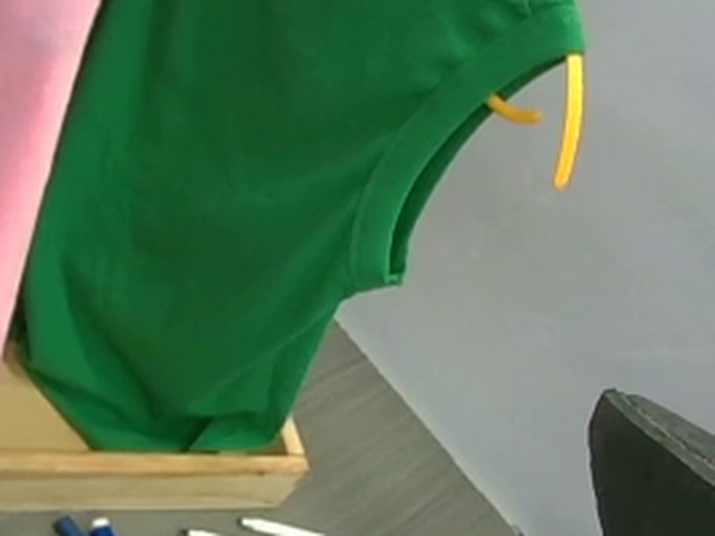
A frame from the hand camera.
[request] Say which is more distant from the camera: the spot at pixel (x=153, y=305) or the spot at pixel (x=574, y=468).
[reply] The spot at pixel (x=574, y=468)
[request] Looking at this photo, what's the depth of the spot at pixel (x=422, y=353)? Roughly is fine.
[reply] 104 cm
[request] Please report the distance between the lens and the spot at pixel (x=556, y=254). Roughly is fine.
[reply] 95 cm
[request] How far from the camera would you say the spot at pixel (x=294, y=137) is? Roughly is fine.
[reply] 61 cm
